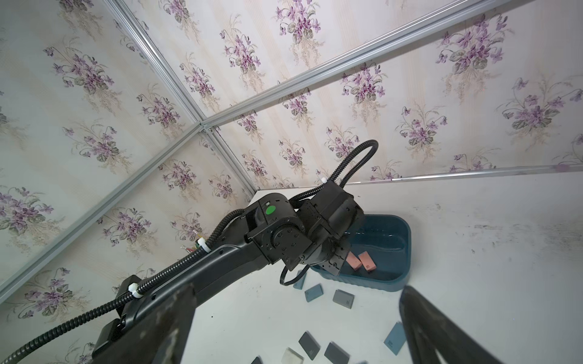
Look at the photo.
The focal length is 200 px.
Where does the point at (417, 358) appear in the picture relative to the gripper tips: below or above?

In the picture, the point at (417, 358) is below the gripper tips.

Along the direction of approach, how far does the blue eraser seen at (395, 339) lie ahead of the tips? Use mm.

Still 158 millimetres.

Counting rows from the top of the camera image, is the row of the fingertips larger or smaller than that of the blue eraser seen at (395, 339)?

The row number is smaller for the fingertips.

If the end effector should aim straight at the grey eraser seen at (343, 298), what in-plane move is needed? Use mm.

Go 114 millimetres to the right and 355 millimetres down.

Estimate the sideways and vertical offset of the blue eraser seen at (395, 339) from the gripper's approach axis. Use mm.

To center the blue eraser seen at (395, 339) on the tool axis, the gripper moves 190 millimetres to the right and 331 millimetres down.

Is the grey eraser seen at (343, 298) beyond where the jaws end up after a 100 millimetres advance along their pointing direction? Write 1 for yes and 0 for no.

1

